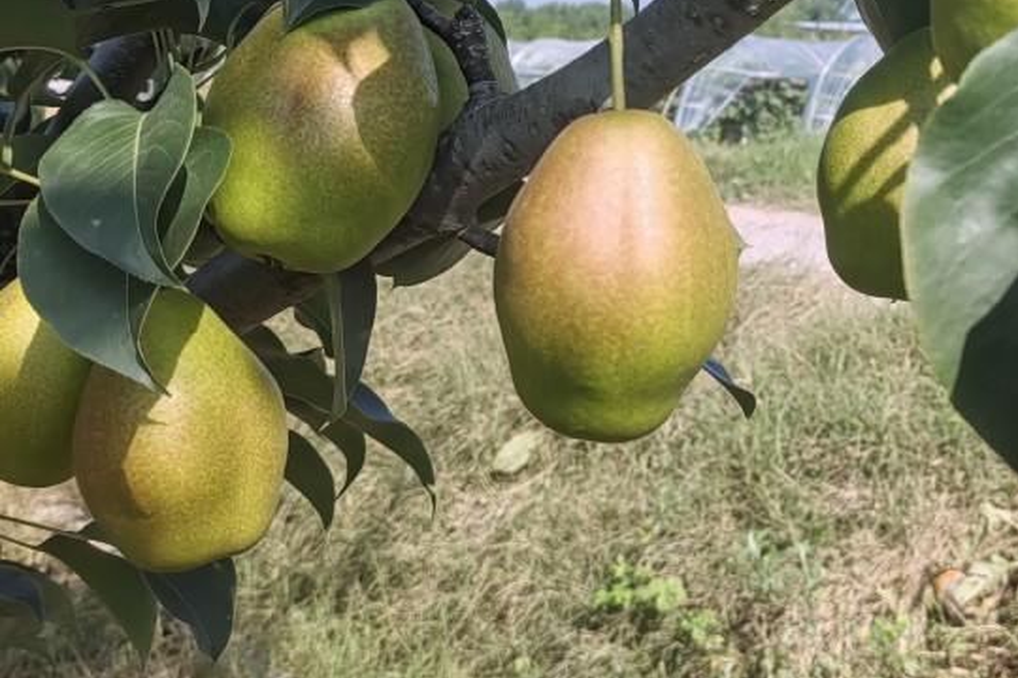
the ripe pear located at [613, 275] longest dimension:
9cm.
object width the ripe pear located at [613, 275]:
7cm.
